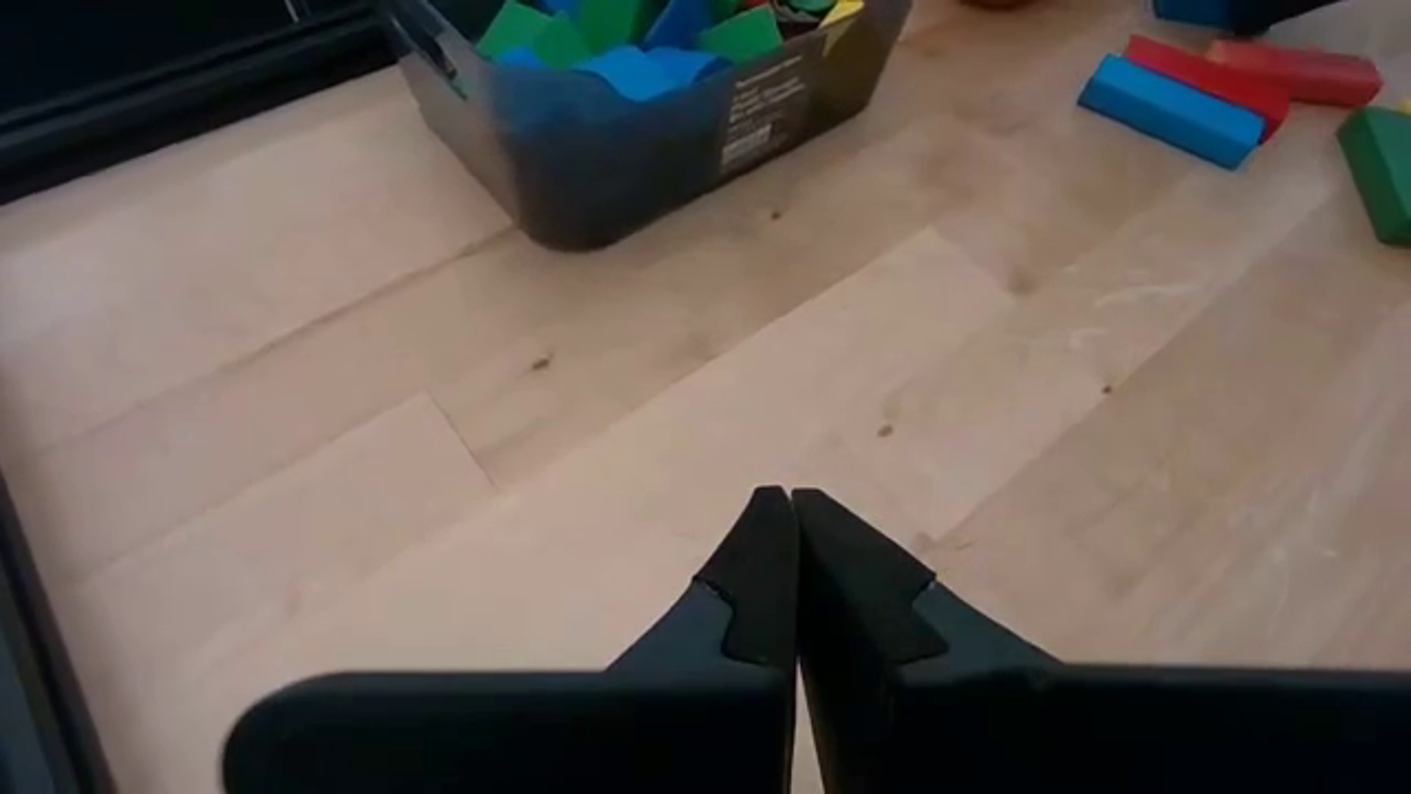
What's the minimum gripper opening that fits around the small blue block at (1134, 95)? Tell me briefly.

About 2.6 cm, judging by the image.

Figure out the length of the small blue block at (1134, 95). Tell me briefly.

About 7.4 cm, I think.

How far away does the small red block at (1213, 78) sit from the point where this was shot? Tell me briefly.

About 33.1 cm from the camera.

